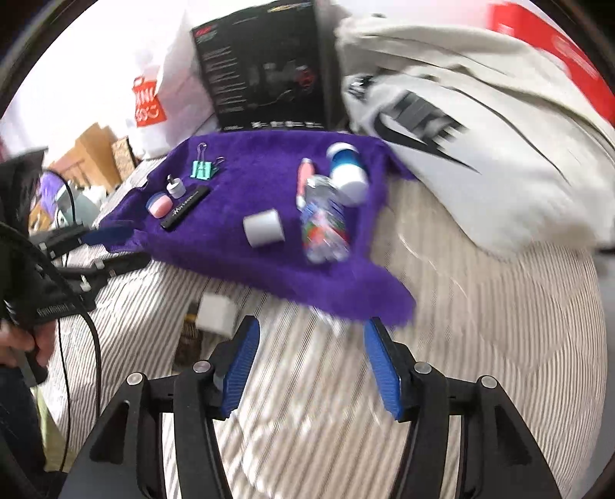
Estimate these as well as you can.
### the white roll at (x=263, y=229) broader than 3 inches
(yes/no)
No.

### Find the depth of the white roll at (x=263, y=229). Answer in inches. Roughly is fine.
8

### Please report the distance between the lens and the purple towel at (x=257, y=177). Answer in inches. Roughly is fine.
11

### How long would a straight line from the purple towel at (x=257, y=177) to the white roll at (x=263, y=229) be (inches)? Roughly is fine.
5

